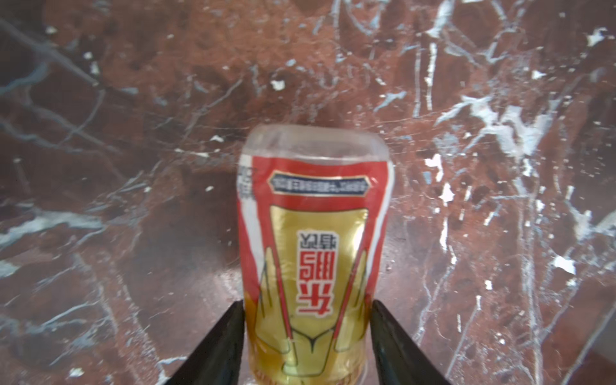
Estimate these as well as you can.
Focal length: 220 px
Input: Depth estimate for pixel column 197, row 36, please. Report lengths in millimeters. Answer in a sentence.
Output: From the viewpoint of this photo, pixel column 197, row 36 is 107 millimeters away.
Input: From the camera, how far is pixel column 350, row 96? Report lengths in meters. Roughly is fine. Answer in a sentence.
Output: From the viewpoint of this photo, pixel column 350, row 96 is 0.12 meters away.
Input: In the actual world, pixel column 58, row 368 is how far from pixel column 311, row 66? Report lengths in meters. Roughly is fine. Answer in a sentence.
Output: Pixel column 58, row 368 and pixel column 311, row 66 sit about 0.21 meters from each other.
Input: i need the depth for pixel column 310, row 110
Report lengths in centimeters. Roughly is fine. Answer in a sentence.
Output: Measured from the camera, pixel column 310, row 110 is 12 centimeters away.
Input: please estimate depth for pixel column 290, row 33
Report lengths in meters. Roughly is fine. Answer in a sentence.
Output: Pixel column 290, row 33 sits 0.11 meters from the camera.
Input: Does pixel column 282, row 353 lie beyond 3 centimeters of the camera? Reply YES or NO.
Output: YES
